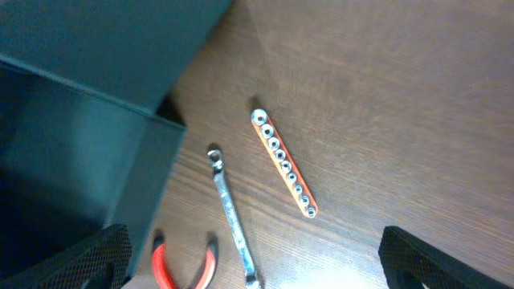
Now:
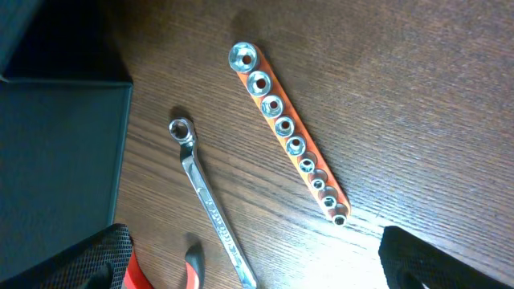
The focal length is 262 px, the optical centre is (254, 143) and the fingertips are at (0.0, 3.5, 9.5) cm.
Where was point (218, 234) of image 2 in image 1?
[231, 229]
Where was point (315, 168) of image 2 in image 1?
[296, 180]
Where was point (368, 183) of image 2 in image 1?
[328, 195]
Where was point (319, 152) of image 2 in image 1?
[299, 172]
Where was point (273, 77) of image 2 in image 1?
[274, 128]
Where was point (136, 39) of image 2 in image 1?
[192, 103]
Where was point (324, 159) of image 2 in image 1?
[301, 176]
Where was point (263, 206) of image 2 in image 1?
[263, 210]
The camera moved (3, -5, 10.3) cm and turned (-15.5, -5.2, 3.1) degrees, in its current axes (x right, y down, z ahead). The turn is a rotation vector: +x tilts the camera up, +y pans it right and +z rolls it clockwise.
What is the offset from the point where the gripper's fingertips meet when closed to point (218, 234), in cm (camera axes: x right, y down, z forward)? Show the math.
In image 1: (231, 229)
Lens distortion: small
With the camera's turn undone = (231, 229) rotated by (15.5, 5.2, -3.1) degrees = (258, 155)
Shift in y = 155 - 234 = -79 px
Pixels from centre = 155 - 143 = 12 px
Depth = (focal length * move down - pixels from centre * move ahead) / shift = (262 * (-5) - 12 * 10.3) / (-79) = (-1310 - 123.6) / (-79) = -1433.6 / (-79) = 18.1 cm
Right of the camera = (x - centre x) * depth / focal length = (218 - 254) * 18.1 / 262 = -2.5 cm
Down from the camera = (y - centre y) * depth / focal length = (234 - 143) * 18.1 / 262 = 6.3 cm
Offset = (right, down, depth) - fingertips = (-2.5, 6.3, 18.1) - (0.0, 3.5, 9.5) = (-2.5, 2.8, 8.6) cm
Between the fingers? no
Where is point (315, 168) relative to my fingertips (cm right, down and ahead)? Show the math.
In image 1: (296, 180)
Lens distortion: small
With the camera's turn undone = (296, 180) rotated by (15.5, 5.2, -3.1) degrees = (321, 106)
Shift in y = 106 - 168 = -62 px
Pixels from centre = 106 - 143 = -37 px
Depth = (focal length * move down - pixels from centre * move ahead) / shift = (262 * (-5) - (-37) * 10.3) / (-62) = (-1310 - (-381.1)) / (-62) = -928.9 / (-62) = 15.0 cm
Right of the camera = (x - centre x) * depth / focal length = (315 - 254) * 15.0 / 262 = 3.5 cm
Down from the camera = (y - centre y) * depth / focal length = (168 - 143) * 15.0 / 262 = 1.4 cm
Offset = (right, down, depth) - fingertips = (3.5, 1.4, 15.0) - (0.0, 3.5, 9.5) = (3.5, -2.1, 5.5) cm
Between the fingers? no
